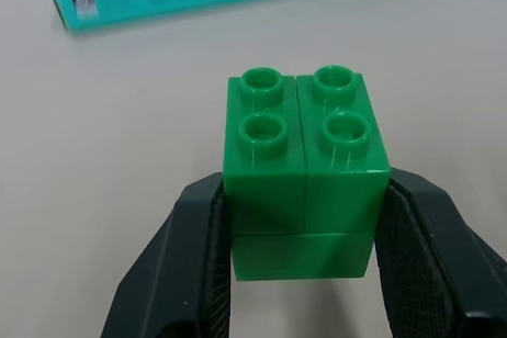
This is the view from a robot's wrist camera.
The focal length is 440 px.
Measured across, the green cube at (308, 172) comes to 31mm.
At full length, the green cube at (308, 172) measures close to 49mm.
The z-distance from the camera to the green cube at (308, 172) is 82mm.
